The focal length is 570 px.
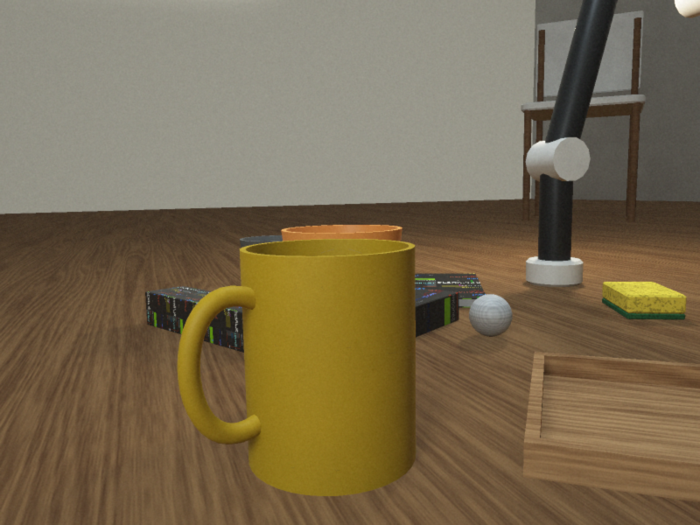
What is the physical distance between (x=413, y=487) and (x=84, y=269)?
96.9cm

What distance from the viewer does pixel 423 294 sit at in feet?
1.948

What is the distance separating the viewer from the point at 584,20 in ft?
2.568

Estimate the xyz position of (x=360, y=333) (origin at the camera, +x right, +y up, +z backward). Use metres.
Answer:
(0.005, -0.032, -0.258)

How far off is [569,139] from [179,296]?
1.785 ft

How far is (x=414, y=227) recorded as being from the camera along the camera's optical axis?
2003 millimetres

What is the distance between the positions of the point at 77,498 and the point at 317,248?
0.175 metres

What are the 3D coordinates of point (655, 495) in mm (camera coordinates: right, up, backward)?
(139, -106, -260)

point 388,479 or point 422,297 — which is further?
point 422,297

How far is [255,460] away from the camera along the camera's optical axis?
0.284 metres

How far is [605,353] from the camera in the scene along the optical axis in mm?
481

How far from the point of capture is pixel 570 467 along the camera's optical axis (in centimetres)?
27.1

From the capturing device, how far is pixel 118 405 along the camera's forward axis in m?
0.382

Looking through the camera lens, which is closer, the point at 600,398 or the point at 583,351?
the point at 600,398

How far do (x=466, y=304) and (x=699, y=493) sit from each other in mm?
422

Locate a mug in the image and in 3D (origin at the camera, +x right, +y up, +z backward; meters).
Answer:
(318, 363), at (-0.014, -0.045, -0.257)

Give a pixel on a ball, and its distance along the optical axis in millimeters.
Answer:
[490,315], 520 millimeters

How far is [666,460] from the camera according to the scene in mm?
256

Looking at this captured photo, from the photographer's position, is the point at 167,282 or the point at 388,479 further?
the point at 167,282

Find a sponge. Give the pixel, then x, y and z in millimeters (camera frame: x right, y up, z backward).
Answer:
[644,300], at (306, -40, -593)
